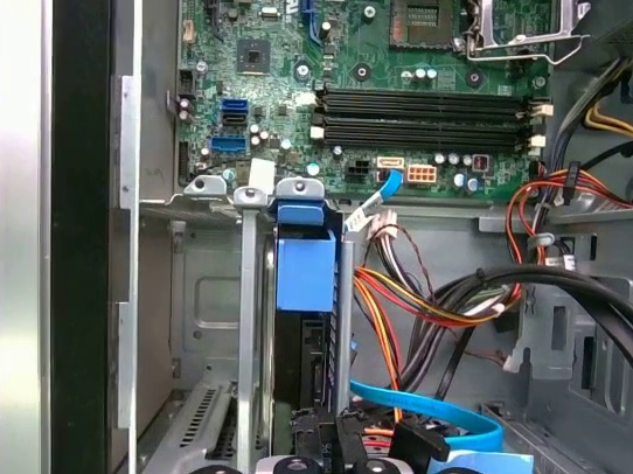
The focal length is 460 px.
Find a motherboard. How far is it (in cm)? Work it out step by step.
Pixel: (345, 83)
Endpoints: (179, 86), (547, 92)
Apparent size = sqrt((547 - 179)^2 + (92 - 86)^2) = 368 px
Physical size ≈ 24.2 cm
Depth = focal length * physical size / apparent size = 460 * 24.2 / 368 = 30.2 cm
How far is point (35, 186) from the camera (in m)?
0.318
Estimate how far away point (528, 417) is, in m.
0.319
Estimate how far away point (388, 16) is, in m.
0.301
